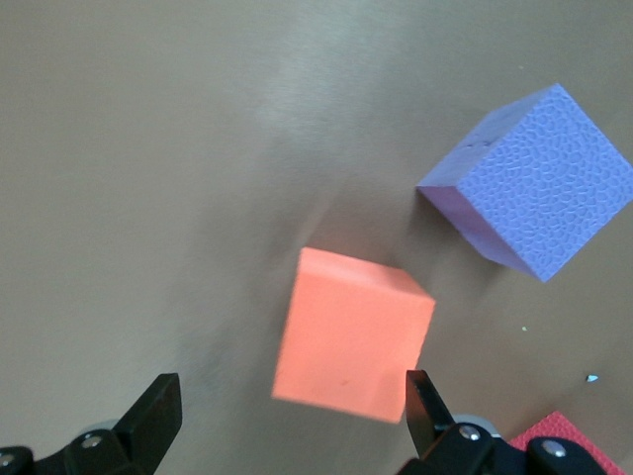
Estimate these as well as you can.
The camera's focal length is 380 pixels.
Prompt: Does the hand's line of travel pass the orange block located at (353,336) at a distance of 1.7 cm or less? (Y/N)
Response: N

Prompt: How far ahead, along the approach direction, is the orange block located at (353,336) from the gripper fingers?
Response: 0.9 cm

